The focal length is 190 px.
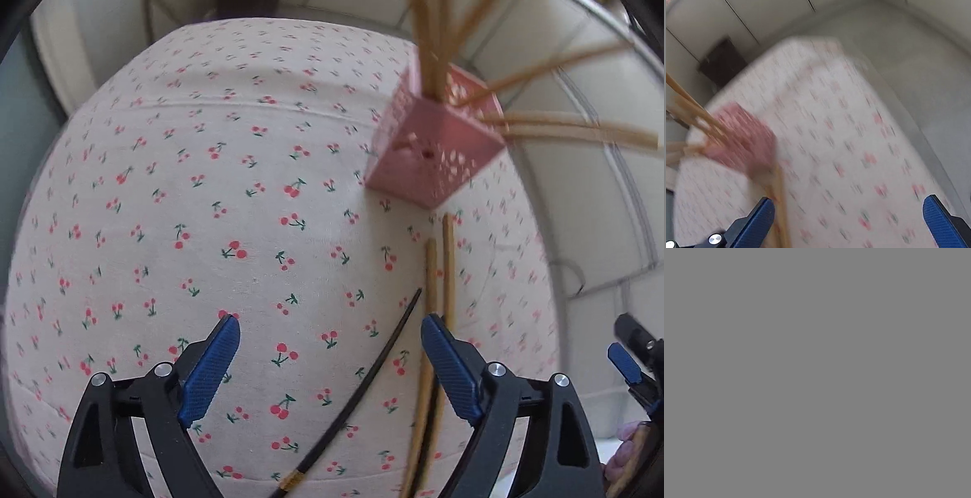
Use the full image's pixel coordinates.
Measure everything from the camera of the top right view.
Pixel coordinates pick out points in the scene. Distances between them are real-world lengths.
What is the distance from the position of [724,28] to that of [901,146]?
1.201m

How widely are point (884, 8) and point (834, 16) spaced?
31.6 centimetres

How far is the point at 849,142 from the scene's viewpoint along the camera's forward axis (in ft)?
0.822

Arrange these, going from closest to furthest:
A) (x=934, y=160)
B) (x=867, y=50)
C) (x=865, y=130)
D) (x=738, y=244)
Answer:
(x=738, y=244) → (x=865, y=130) → (x=934, y=160) → (x=867, y=50)

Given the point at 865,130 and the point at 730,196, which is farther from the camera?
the point at 730,196

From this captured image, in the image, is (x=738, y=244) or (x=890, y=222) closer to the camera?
(x=738, y=244)

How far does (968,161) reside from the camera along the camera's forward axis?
366mm

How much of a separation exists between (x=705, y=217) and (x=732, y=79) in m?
0.827

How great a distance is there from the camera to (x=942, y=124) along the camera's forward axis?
450 millimetres

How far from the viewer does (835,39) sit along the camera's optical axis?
35.14 inches

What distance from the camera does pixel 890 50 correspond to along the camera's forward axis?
694mm

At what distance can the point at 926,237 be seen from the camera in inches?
5.83

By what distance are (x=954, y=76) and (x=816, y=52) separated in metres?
0.470

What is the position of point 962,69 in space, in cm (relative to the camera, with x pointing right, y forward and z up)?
(49.1, 50.8, 21.2)

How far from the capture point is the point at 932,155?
42.3 cm

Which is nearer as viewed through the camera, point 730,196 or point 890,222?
point 890,222

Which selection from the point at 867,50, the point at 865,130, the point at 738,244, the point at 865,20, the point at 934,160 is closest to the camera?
the point at 738,244

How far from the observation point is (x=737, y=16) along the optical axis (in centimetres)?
94.1

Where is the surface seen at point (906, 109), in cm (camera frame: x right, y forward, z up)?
(26.2, 52.7, 4.9)

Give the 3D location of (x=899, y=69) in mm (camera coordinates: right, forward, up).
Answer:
(281, 622, 205)

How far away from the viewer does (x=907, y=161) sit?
203 mm

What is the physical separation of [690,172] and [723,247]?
47.0 cm

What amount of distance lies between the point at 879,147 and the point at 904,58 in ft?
1.829
